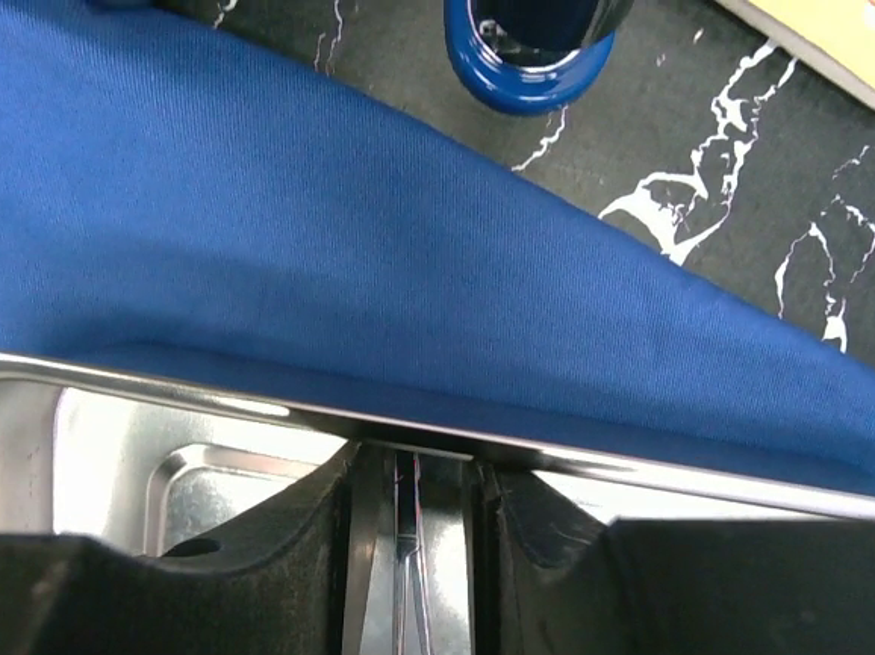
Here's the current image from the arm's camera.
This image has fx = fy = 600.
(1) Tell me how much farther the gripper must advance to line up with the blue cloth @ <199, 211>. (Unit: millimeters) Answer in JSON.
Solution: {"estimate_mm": 31}
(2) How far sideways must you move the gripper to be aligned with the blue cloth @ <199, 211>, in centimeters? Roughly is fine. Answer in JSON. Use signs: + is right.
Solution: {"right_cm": -5}
